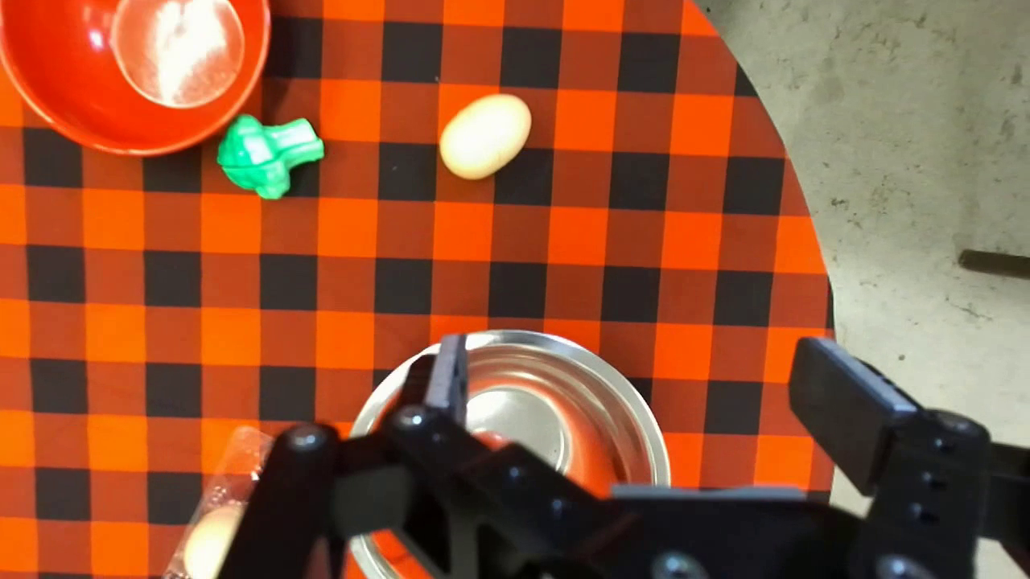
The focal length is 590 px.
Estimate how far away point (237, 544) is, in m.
0.09
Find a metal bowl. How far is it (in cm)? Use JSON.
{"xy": [552, 399], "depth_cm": 42.7}
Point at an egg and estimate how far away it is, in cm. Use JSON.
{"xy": [484, 135], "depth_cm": 37.5}
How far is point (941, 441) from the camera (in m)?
0.11
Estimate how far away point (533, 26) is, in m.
0.41
